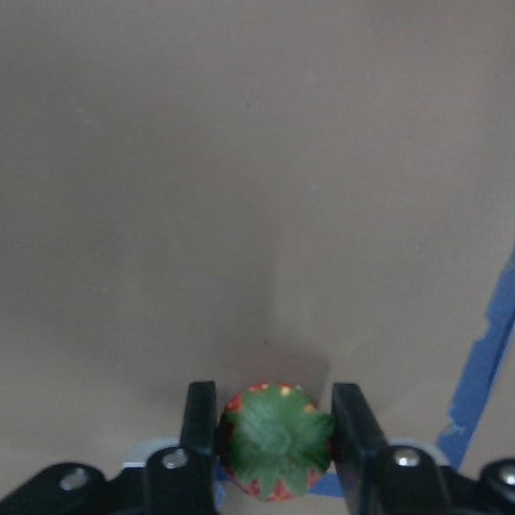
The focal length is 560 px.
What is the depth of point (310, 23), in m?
0.119
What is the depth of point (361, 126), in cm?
12.8
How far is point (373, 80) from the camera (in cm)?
12.3
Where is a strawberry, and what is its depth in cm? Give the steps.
Position in the image: (274, 432)
Opposite edges: (268, 501), (281, 383)
Size in pixels = √((281 − 268)² + (501 − 383)²) = 119 px
Physical size ≈ 3.0 cm
Depth = focal length × physical size / size in pixels = 560 × 3.0 / 119 = 14.1 cm
